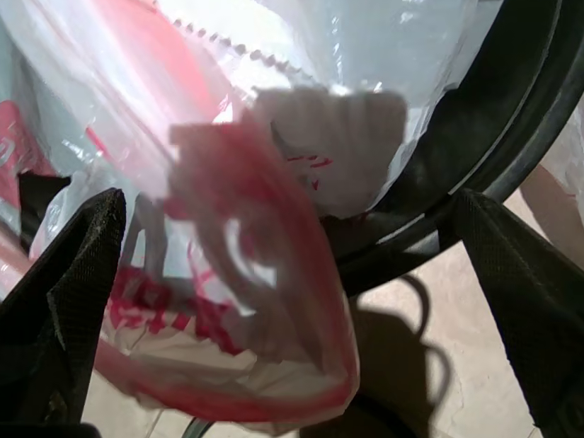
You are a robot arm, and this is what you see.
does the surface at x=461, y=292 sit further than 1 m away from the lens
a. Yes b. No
b
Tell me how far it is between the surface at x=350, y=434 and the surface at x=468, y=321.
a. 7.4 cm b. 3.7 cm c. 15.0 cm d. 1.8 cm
c
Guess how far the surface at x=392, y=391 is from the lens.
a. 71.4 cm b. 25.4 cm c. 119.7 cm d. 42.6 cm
d
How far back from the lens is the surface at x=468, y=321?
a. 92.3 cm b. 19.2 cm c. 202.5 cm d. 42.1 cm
d
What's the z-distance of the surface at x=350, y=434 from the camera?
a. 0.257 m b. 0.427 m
b
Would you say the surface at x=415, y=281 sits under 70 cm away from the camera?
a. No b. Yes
b
